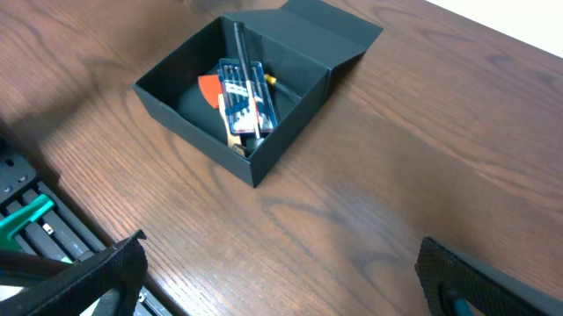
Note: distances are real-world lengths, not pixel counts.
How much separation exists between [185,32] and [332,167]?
0.38 m

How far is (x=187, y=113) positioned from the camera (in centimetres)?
44.4

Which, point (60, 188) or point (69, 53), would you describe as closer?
point (60, 188)

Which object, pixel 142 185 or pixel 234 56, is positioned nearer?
pixel 142 185

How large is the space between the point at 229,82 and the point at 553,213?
490mm

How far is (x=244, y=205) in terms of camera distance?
0.38m

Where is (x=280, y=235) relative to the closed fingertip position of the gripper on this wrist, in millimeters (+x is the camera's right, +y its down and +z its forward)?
(2, 65, 266)

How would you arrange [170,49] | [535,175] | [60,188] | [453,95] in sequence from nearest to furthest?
[60,188], [535,175], [453,95], [170,49]

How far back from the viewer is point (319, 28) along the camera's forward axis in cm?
54.6

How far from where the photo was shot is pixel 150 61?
0.50 meters

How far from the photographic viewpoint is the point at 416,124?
0.45 metres

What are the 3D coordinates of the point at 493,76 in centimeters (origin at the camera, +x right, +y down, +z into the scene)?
(38.5, -14.3, 50.5)

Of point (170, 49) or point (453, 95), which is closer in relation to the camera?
point (453, 95)

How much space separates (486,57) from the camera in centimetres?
52.9

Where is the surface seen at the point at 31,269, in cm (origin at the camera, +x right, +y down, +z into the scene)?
(-19.5, 8.9, 22.2)

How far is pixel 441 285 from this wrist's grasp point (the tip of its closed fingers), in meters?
0.05

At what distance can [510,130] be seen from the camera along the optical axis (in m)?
0.45

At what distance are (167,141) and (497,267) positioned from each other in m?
0.47

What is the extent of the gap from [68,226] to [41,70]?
0.31 m

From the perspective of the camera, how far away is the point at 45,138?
42.0 centimetres

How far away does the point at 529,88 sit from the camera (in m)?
0.49

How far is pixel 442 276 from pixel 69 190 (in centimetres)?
44.7

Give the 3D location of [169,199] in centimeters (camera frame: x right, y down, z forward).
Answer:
(-14.6, 5.8, 38.0)

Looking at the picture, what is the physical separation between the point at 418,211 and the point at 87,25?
661mm

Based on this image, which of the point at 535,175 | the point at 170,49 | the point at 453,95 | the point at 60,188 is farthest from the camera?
the point at 170,49

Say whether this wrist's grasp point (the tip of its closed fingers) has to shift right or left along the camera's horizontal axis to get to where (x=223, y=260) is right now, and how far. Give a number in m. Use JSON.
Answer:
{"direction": "left", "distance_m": 0.067}

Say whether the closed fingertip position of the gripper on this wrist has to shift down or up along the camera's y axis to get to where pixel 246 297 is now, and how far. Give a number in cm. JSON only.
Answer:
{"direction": "down", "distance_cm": 12.7}
